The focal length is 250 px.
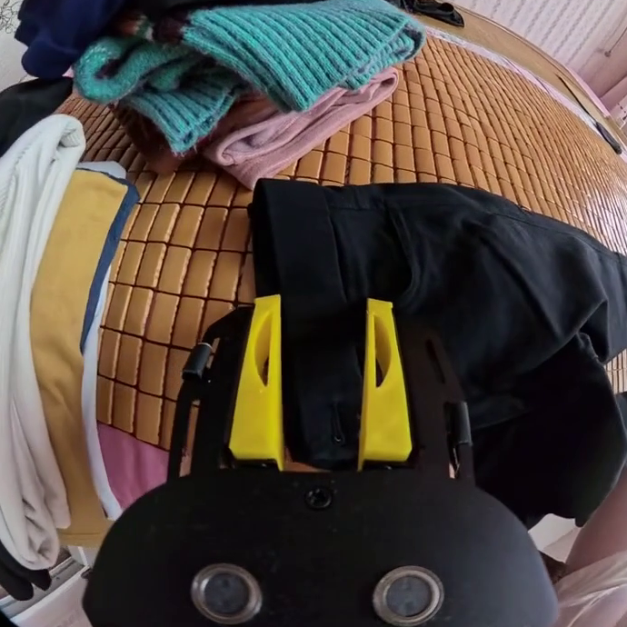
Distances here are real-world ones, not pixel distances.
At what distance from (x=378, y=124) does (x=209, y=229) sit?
233 mm

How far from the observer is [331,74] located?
0.12 m

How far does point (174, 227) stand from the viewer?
20.8cm

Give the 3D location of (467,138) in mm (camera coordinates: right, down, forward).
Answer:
(208, -236, 257)

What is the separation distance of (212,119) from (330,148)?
0.448 ft

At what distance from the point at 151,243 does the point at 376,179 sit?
0.23 meters

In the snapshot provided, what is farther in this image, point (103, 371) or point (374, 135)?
point (374, 135)

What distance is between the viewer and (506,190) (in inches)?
9.69

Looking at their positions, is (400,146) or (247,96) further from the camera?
(400,146)

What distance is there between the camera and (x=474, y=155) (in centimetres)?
25.2

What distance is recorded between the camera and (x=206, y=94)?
128 mm

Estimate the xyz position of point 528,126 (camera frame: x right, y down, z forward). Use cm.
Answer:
(41.5, -35.8, 29.7)

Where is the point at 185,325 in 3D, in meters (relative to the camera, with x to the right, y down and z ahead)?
(-0.104, 0.011, 0.194)

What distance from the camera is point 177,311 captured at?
0.20m

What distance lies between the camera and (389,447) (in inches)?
2.46

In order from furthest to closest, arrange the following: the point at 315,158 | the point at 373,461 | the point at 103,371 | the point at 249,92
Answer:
the point at 315,158
the point at 103,371
the point at 249,92
the point at 373,461

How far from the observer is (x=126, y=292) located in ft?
0.64

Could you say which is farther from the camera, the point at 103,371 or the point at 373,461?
the point at 103,371

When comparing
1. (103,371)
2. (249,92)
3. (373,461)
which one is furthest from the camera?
(103,371)

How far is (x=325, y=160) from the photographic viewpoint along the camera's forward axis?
0.23 meters

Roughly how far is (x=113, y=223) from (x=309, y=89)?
0.16m

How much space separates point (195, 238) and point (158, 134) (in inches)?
4.03

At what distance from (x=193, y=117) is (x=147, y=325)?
0.540 ft
